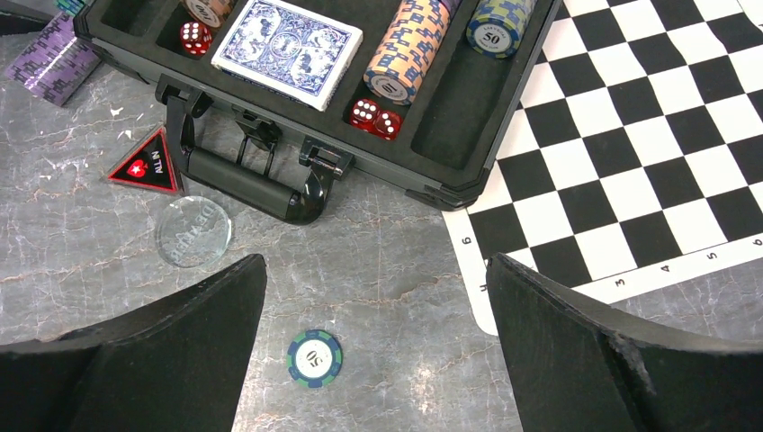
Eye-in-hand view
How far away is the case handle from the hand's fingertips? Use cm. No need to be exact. 18 cm
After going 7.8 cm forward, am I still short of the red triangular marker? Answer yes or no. yes
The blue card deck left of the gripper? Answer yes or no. yes
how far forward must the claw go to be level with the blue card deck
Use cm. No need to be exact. 19 cm
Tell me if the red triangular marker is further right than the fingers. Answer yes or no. no
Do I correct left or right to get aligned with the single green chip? left
